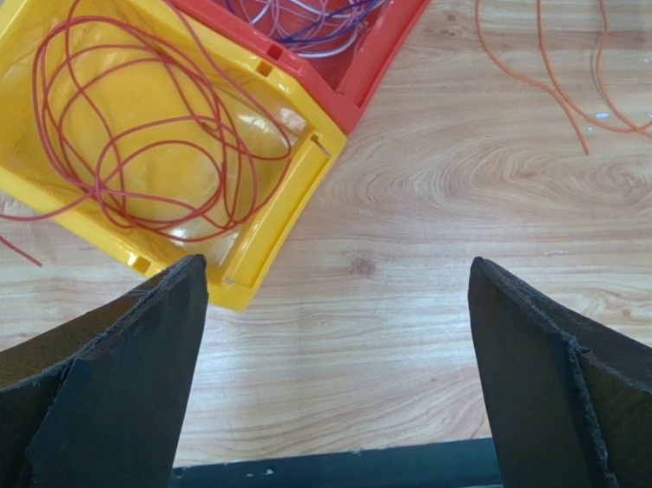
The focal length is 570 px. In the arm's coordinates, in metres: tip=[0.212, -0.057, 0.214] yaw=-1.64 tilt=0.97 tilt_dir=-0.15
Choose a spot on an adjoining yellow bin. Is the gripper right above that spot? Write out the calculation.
Adjoining yellow bin: pixel (279, 215)
Going straight down, the gripper lands at: (296, 259)
Offset right in the picture ≈ -0.013 m
Offset up in the picture ≈ 0.025 m
Picture right, in the arm's axes = (cos(yaw), sin(yaw)) = (cos(-1.64), sin(-1.64)) = (-0.069, -0.998)
Picture up, in the arm's axes = (-sin(yaw), cos(yaw)) = (0.998, -0.069)
Move = offset right * picture right + offset up * picture up = -0.013 * (-0.069, -0.998) + 0.025 * (0.998, -0.069) = (0.026, 0.011) m
New position = tip + move = (0.212, -0.057) + (0.026, 0.011) = (0.238, -0.046) m
Distance to move = sqrt(0.026^2 + 0.011^2) = 0.028 m
Lined up (within 0.02 m)? 0.028 >= 0.02, so no
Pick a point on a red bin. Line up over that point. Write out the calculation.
Red bin: pixel (396, 46)
Going straight down, the gripper lands at: (296, 259)
Offset right in the picture ≈ 0.055 m
Offset up in the picture ≈ 0.128 m
Picture right, in the arm's axes = (cos(yaw), sin(yaw)) = (cos(-1.64), sin(-1.64)) = (-0.069, -0.998)
Picture up, in the arm's axes = (-sin(yaw), cos(yaw)) = (0.998, -0.069)
Move = offset right * picture right + offset up * picture up = 0.055 * (-0.069, -0.998) + 0.128 * (0.998, -0.069) = (0.124, -0.064) m
New position = tip + move = (0.212, -0.057) + (0.124, -0.064) = (0.336, -0.121) m
Distance to move = sqrt(0.124^2 + (-0.064)^2) = 0.140 m
Lined up before moving (within 0.02 m)? 0.140 >= 0.02, so no
